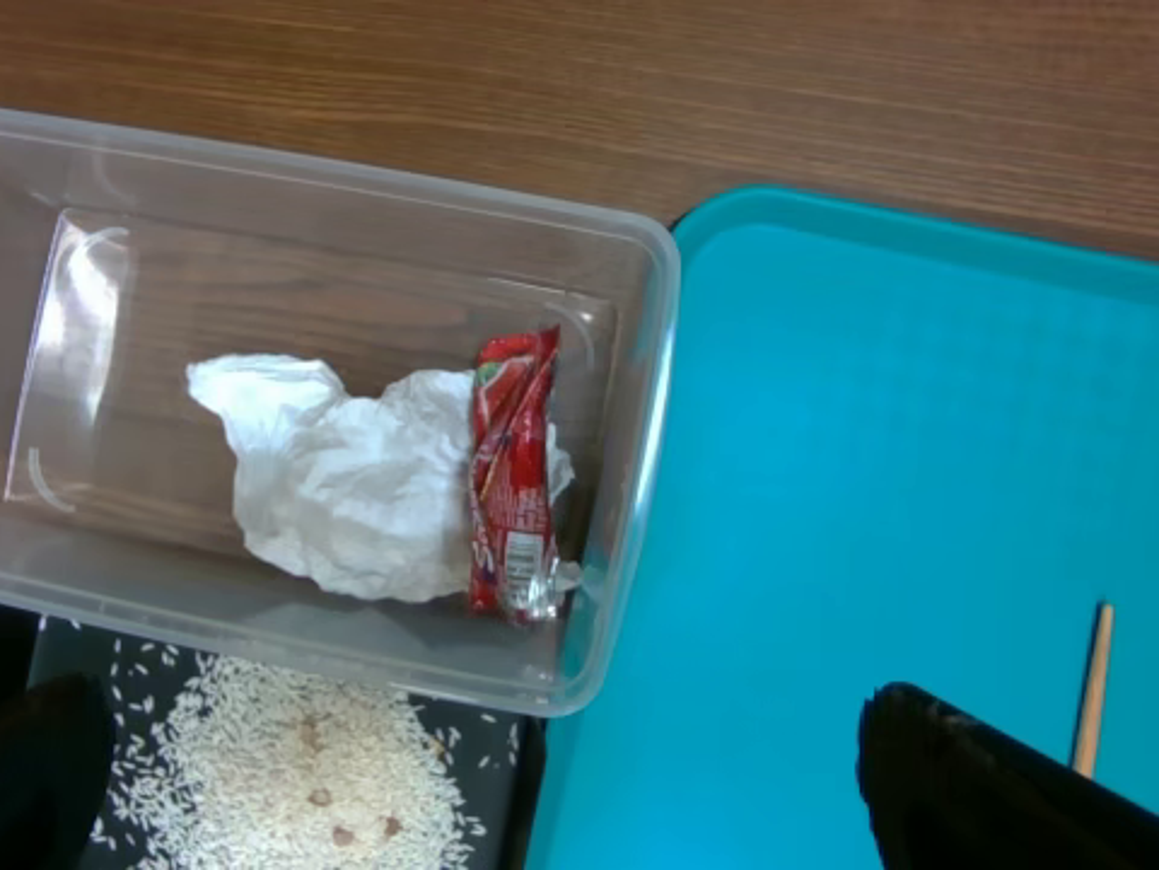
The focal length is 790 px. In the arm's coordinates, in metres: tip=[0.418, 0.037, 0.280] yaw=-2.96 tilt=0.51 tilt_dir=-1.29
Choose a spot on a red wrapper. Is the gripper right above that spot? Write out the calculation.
Red wrapper: at (517, 593)
Where the gripper would land: (517, 540)
Offset right in the image ≈ 0.001 m
Offset up in the image ≈ -0.023 m
Image right, in the arm's axes = (cos(yaw), sin(yaw)) = (cos(-2.96), sin(-2.96)) = (-0.984, -0.181)
Image up, in the arm's axes = (-sin(yaw), cos(yaw)) = (0.181, -0.984)
Move = offset right × image right + offset up × image up = 0.001 × (-0.984, -0.181) + (-0.023) × (0.181, -0.984) = (-0.005, 0.022) m
New position = tip + move = (0.418, 0.037) + (-0.005, 0.022) = (0.413, 0.059) m
Distance to move = √((-0.005)² + 0.022²) = 0.023 m
Lined up (within 0.02 m)? 0.023 ≥ 0.02, so no
